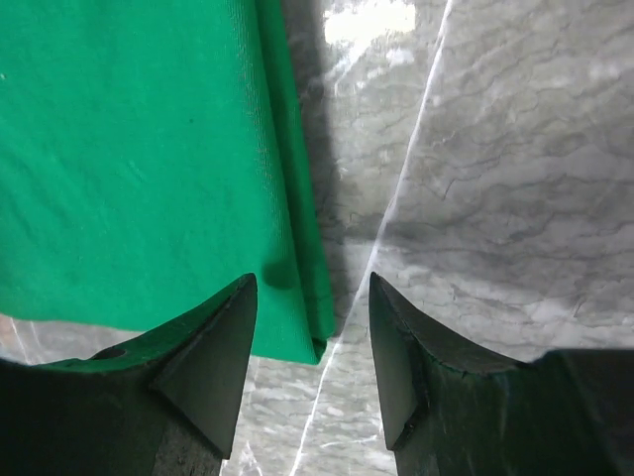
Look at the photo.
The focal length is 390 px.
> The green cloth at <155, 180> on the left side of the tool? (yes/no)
Yes
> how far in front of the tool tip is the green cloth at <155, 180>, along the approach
0.052 m ahead.
